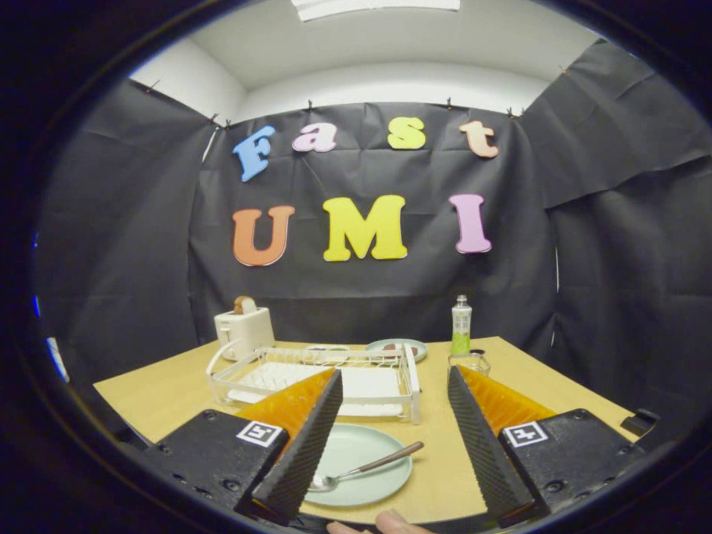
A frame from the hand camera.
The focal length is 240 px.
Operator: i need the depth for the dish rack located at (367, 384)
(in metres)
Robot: 0.501 metres
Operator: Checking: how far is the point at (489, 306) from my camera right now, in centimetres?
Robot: 93.4 centimetres
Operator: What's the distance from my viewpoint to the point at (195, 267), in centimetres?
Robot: 104.2 centimetres
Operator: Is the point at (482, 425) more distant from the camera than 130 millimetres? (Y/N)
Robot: N
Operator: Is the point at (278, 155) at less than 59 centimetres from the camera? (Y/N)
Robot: N
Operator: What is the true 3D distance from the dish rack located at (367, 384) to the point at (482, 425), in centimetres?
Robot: 49.4 centimetres
